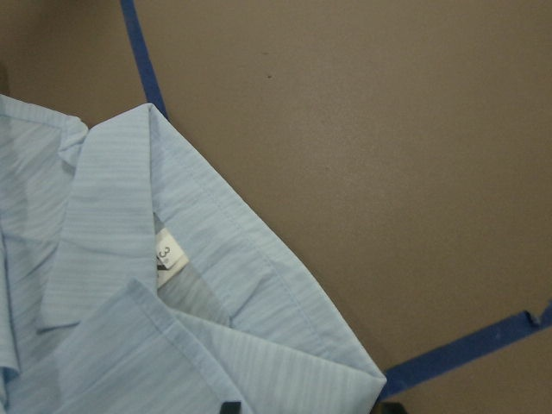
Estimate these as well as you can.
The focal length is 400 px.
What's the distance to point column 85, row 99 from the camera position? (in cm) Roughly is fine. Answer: 26 centimeters
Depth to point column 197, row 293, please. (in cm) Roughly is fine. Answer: 19 centimeters
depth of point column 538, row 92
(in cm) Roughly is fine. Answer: 23 centimeters
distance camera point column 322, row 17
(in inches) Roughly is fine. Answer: 11 inches
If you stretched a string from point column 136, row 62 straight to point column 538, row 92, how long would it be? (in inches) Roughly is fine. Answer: 10 inches
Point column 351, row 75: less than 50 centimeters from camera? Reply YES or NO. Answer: YES
